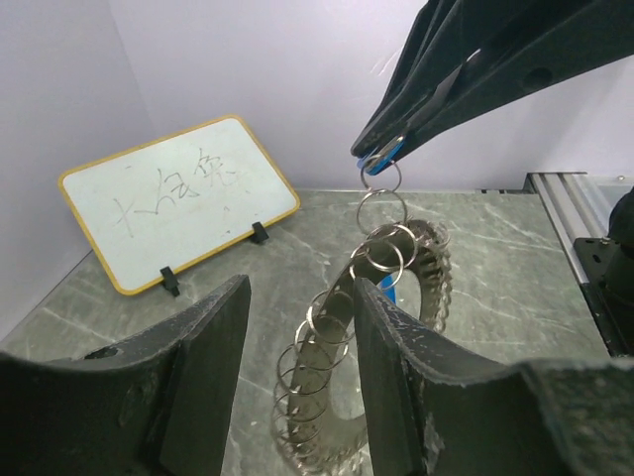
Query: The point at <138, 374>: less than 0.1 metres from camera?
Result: Yep.
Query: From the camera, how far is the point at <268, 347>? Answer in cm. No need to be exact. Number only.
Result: 45
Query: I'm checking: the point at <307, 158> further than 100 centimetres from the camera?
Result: Nope.
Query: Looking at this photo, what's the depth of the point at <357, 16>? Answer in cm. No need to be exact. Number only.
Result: 58
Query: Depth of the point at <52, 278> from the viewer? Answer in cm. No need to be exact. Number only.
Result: 59
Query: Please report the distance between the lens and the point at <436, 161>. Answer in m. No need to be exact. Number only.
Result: 0.70
